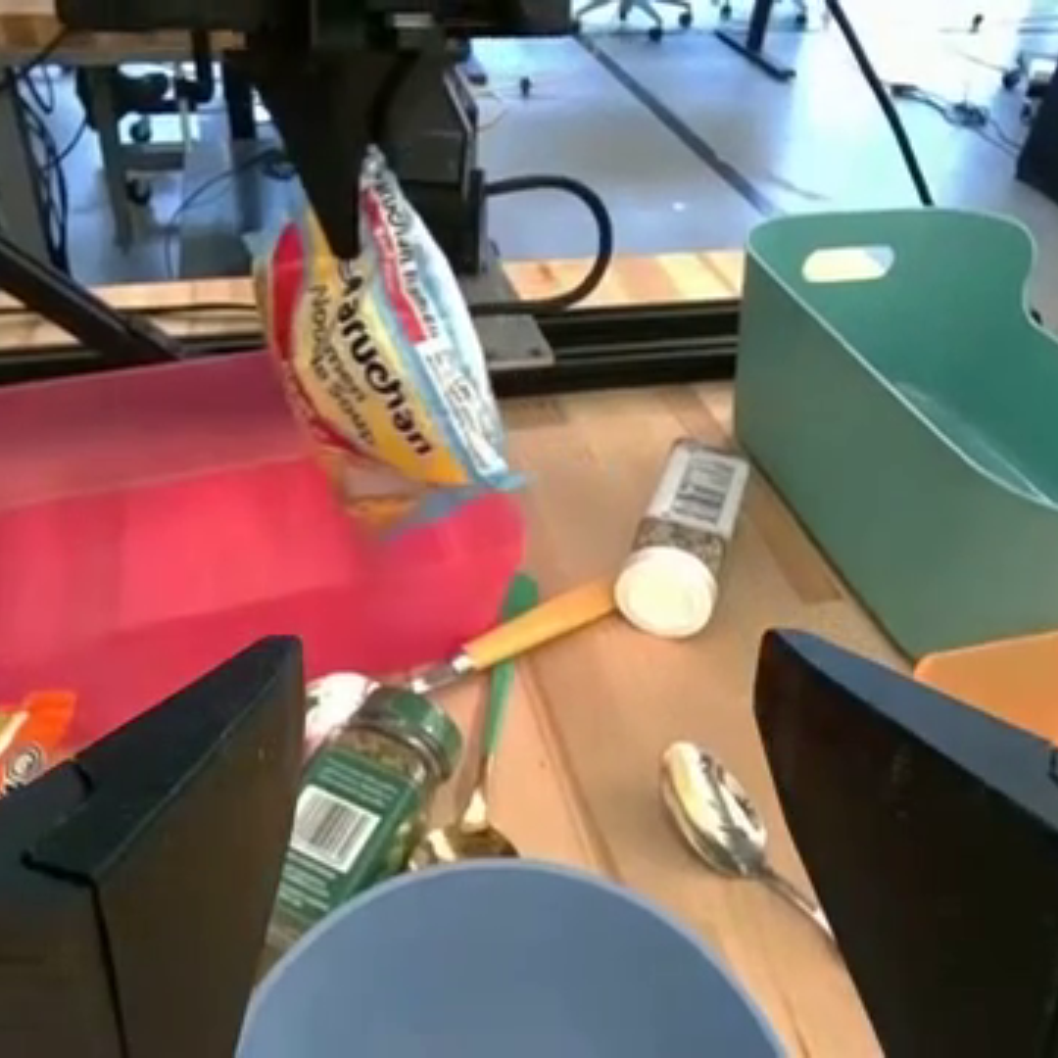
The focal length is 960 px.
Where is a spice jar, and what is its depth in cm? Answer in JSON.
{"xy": [680, 545], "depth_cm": 44.2}
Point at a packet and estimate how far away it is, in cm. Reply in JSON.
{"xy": [371, 339], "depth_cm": 33.7}
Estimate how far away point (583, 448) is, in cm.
56.8
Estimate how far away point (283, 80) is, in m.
0.319
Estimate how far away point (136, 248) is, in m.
2.450
